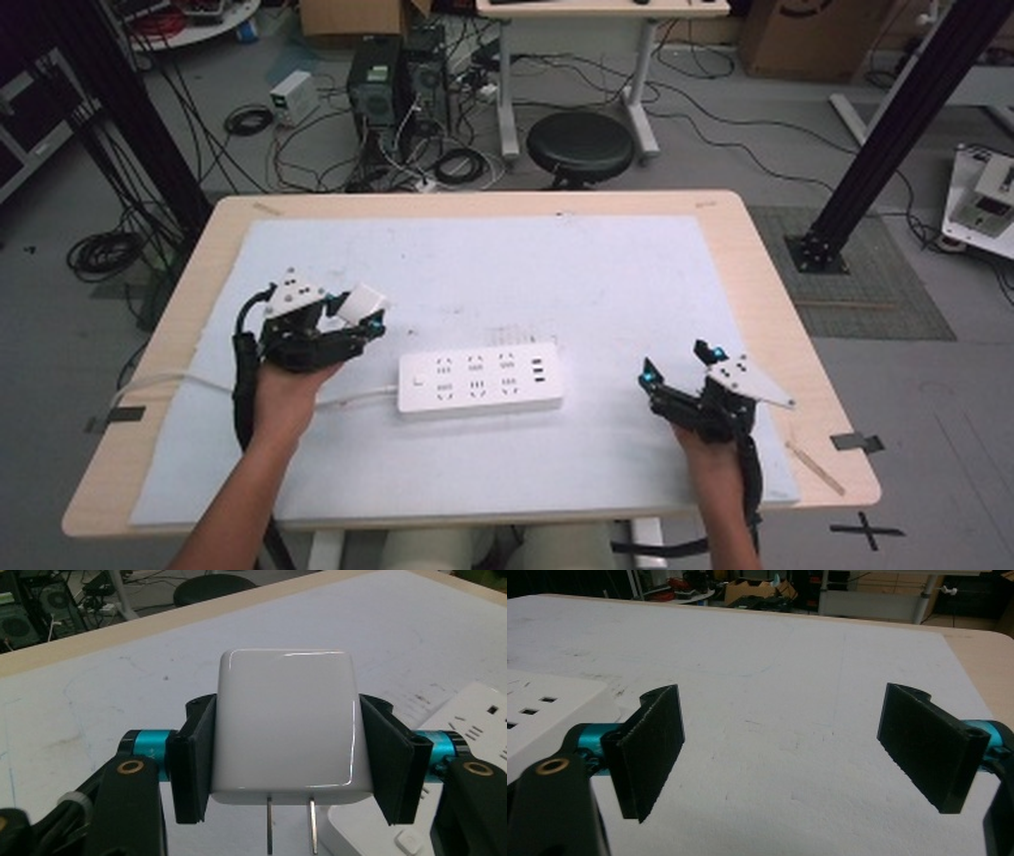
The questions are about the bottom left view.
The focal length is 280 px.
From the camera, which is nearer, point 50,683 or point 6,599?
point 50,683

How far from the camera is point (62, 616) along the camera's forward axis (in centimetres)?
133.3

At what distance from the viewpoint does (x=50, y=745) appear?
9.62 inches

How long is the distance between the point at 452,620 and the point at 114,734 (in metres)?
0.472

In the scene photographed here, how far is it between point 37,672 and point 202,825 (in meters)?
0.261

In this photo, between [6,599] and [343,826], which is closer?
[343,826]

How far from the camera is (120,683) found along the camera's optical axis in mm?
300

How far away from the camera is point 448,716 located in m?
0.230

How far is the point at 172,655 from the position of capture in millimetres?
336

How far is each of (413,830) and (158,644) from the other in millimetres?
322

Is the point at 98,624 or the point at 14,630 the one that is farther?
the point at 98,624

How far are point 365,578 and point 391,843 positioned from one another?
490 mm

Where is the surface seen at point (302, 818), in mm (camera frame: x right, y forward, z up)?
(35, 201, -76)

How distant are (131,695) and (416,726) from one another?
0.913 ft

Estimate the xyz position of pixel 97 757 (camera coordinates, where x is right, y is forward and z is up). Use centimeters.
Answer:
(-12.9, 23.6, -3.7)

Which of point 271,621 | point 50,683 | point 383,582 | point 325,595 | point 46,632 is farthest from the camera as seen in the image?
point 46,632

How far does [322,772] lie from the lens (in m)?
0.073

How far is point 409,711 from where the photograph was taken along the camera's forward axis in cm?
27.5

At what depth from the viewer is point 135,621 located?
391 mm

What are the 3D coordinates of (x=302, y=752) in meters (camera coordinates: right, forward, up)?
(0.013, 0.075, -0.011)

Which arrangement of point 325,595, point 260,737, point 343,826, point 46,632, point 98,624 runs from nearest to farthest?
point 260,737, point 343,826, point 325,595, point 46,632, point 98,624

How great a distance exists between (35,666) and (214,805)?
275mm

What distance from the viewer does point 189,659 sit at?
1.085ft
